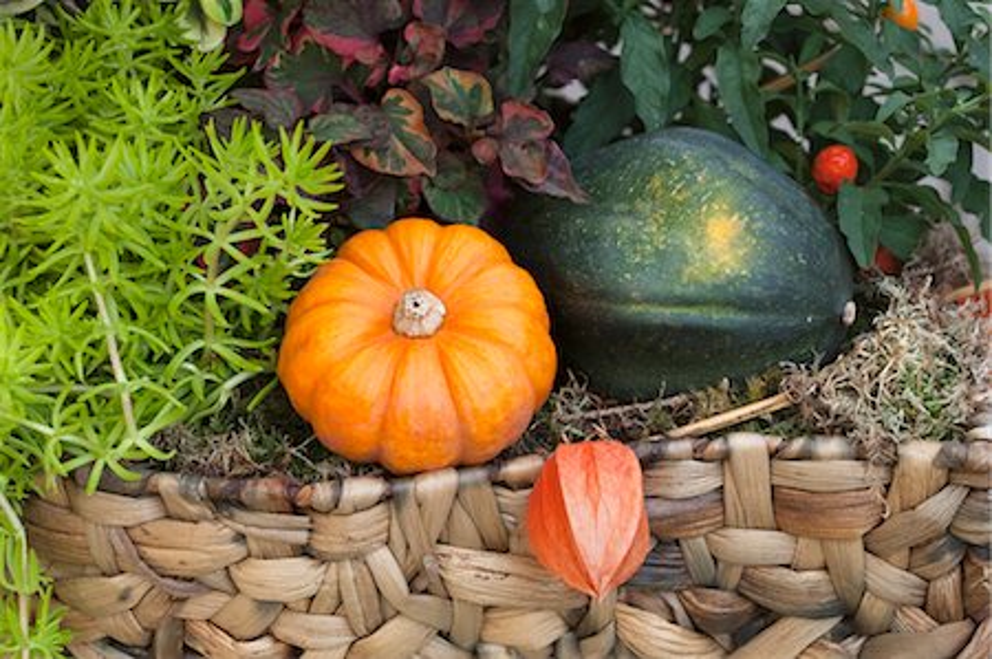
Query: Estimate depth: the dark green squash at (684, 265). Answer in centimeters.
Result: 78.6 centimeters
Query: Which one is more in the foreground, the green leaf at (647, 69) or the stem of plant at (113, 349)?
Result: the stem of plant
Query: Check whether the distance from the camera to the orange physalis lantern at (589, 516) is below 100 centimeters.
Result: yes
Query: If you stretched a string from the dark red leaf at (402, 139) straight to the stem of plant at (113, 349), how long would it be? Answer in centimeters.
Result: 14.6 centimeters
